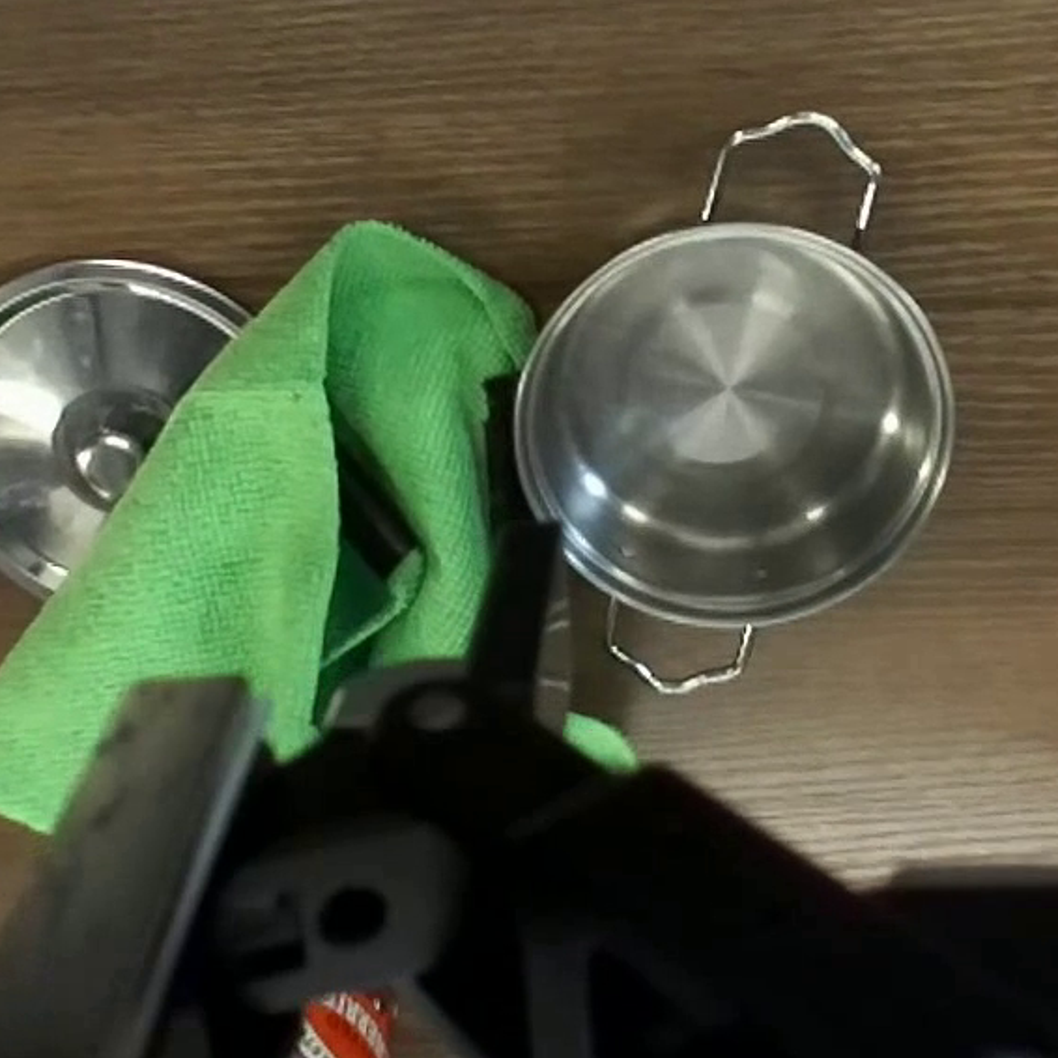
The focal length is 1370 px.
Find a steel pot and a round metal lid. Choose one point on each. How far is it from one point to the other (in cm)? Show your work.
Steel pot: pixel (733, 423), depth ≈ 33.1 cm
Round metal lid: pixel (60, 417), depth ≈ 33.5 cm
Difference across the image ≈ 16.4 cm
Depth difference = 33.5 - 33.1 = 0.4 cm
Straight-line distance = sqrt(difference across the image^2 + depth difference^2) = sqrt(16.4^2 + 0.4^2) = 16.4 cm
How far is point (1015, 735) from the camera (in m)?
0.375
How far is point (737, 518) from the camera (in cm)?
33.7
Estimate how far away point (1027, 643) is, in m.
0.364
